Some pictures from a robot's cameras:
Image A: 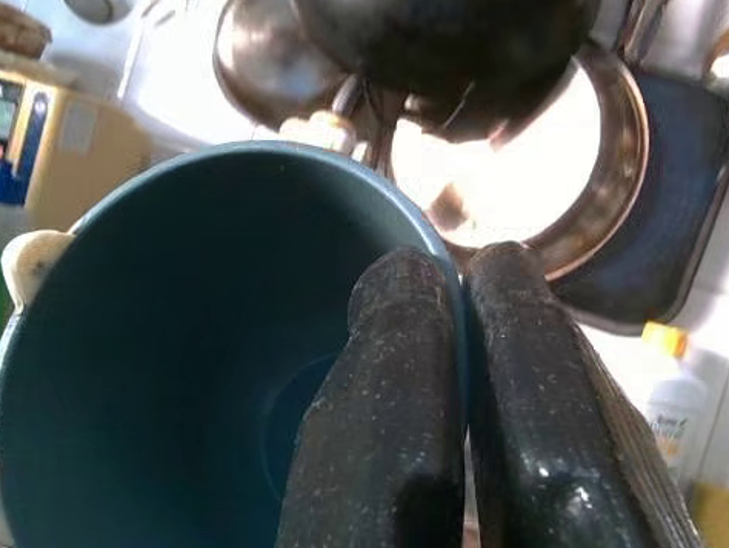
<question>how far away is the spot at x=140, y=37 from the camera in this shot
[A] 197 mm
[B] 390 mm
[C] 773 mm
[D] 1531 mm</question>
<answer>C</answer>
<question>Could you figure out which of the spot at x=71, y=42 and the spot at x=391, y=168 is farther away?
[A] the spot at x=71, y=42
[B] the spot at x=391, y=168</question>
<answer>A</answer>
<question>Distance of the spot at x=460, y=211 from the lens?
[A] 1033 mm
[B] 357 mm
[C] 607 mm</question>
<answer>C</answer>
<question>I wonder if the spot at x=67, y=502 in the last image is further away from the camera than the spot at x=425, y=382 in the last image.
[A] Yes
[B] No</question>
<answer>A</answer>
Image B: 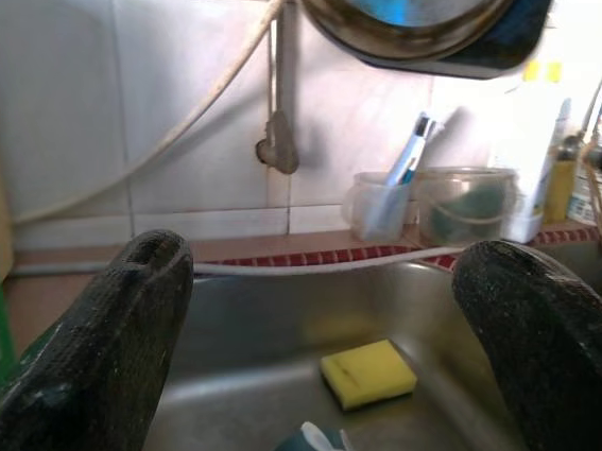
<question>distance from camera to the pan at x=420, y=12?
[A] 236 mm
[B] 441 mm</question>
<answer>B</answer>
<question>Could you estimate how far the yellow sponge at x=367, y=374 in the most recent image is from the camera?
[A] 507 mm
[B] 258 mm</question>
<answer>A</answer>
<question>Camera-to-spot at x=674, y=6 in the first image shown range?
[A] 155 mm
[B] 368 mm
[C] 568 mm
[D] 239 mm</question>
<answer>C</answer>
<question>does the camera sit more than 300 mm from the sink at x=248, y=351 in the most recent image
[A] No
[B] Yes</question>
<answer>B</answer>
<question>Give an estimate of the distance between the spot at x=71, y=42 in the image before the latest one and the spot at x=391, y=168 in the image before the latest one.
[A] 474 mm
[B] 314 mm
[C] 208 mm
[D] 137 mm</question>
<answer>A</answer>
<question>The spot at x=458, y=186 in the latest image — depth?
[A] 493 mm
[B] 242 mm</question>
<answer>A</answer>
